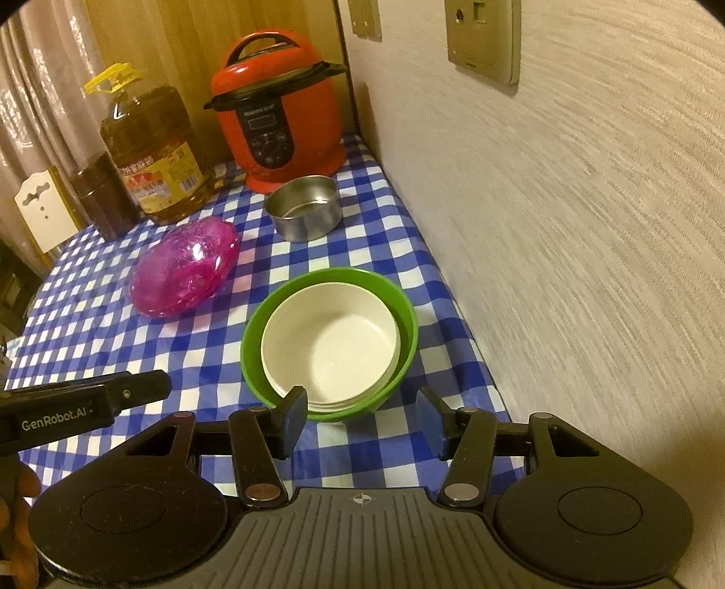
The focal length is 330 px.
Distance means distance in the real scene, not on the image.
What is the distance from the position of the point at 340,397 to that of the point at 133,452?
9.30 inches

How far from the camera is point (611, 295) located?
0.415 feet

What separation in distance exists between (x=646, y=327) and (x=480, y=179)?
0.171 m

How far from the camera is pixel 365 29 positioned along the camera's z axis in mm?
364

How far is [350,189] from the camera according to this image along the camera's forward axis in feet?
1.798

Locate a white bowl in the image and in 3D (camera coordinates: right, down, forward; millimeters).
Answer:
(330, 346), at (-31, 33, 328)

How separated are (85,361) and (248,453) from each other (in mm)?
540

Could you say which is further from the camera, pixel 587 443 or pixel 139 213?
pixel 139 213

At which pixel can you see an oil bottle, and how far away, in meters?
(151, 153), 0.470 meters

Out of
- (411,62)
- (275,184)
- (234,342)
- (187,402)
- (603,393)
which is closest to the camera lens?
(603,393)

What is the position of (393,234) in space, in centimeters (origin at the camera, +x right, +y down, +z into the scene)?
(4.3, -10.8, 45.5)

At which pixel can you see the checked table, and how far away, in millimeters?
(113,344), 418 millimeters

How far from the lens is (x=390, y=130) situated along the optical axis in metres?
0.454

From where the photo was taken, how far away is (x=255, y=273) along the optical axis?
454 millimetres

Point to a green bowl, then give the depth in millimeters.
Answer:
[408, 312], 276 millimeters

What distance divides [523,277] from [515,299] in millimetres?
26

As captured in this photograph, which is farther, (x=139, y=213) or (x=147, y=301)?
(x=139, y=213)

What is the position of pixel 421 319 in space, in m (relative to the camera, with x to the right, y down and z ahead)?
(0.064, 0.007, 0.363)

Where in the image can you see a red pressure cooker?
(276,113)

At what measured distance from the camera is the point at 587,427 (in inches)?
6.36

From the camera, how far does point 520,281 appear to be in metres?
0.218

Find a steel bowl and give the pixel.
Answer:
(303, 206)

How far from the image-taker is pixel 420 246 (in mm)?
434
